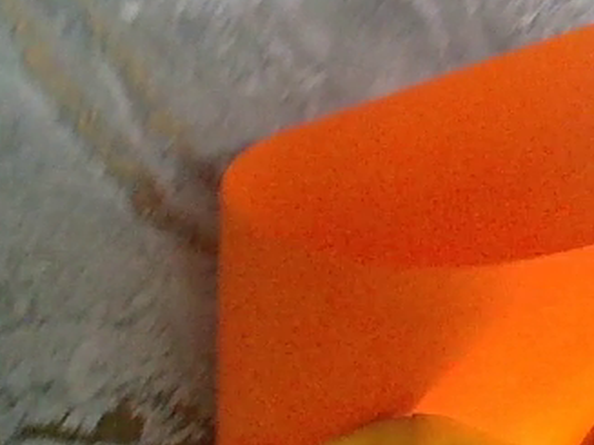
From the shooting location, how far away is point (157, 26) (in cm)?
7.1

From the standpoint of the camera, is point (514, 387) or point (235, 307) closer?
point (235, 307)

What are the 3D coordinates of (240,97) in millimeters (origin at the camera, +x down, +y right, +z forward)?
(-14, -6, 79)

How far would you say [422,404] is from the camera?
9.5cm

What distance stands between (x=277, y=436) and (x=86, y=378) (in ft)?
0.080

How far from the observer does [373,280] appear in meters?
0.088

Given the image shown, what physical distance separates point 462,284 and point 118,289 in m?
0.044

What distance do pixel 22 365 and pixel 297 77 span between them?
0.041m

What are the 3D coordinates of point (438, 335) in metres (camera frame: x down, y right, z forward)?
(0.015, 0.019, 0.094)

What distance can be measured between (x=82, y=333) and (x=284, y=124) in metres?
0.031

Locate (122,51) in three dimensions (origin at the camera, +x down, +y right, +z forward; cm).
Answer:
(-1.6, -1.7, 7.0)

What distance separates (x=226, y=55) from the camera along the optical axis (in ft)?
0.251

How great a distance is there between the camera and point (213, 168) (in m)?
0.079

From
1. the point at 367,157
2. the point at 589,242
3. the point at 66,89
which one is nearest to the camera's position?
the point at 66,89

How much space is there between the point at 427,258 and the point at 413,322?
0.042 feet

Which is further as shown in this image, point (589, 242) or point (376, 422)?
point (589, 242)

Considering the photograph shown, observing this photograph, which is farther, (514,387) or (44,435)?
(514,387)

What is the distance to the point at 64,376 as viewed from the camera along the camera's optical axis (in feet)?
0.252

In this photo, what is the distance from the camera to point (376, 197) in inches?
3.64

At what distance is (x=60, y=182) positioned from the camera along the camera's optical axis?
7.1 cm

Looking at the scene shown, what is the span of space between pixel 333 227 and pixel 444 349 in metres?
0.023

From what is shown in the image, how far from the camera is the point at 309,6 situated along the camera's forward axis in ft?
0.263

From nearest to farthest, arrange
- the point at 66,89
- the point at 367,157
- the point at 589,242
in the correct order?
the point at 66,89
the point at 367,157
the point at 589,242
